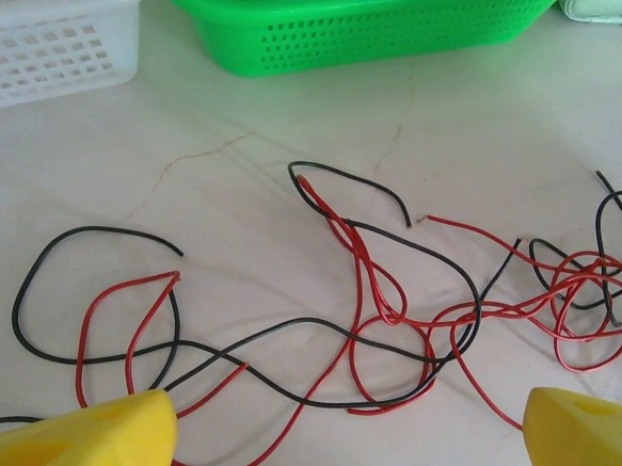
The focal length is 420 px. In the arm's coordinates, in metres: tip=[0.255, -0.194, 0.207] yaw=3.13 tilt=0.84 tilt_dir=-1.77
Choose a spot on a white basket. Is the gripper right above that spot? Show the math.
White basket: pixel (62, 47)
Spot straight below the gripper: (290, 417)
Error right in the picture ≈ -0.150 m
Error up in the picture ≈ 0.210 m
Picture right, in the arm's axes = (cos(yaw), sin(yaw)) = (cos(3.13), sin(3.13)) = (-1.000, 0.012)
Picture up, in the arm's axes = (-sin(yaw), cos(yaw)) = (-0.012, -1.000)
Move = error right * picture right + error up * picture up = -0.150 * (-1.000, 0.012) + 0.210 * (-0.012, -1.000) = (0.147, -0.212) m
New position = tip + move = (0.255, -0.194) + (0.147, -0.212) = (0.402, -0.406) m
Length of the move = sqrt(0.147^2 + (-0.212)^2) = 0.258 m
Lined up (within 0.02 m)? 0.258 >= 0.02, so no
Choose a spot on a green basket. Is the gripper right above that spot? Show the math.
Green basket: pixel (257, 37)
Spot straight below the gripper: (290, 417)
Error right in the picture ≈ -0.036 m
Error up in the picture ≈ 0.241 m
Picture right, in the arm's axes = (cos(yaw), sin(yaw)) = (cos(3.13), sin(3.13)) = (-1.000, 0.012)
Picture up, in the arm's axes = (-sin(yaw), cos(yaw)) = (-0.012, -1.000)
Move = error right * picture right + error up * picture up = -0.036 * (-1.000, 0.012) + 0.241 * (-0.012, -1.000) = (0.033, -0.241) m
New position = tip + move = (0.255, -0.194) + (0.033, -0.241) = (0.288, -0.435) m
Length of the move = sqrt(0.033^2 + (-0.241)^2) = 0.243 m
Lined up (within 0.02 m)? 0.243 >= 0.02, so no
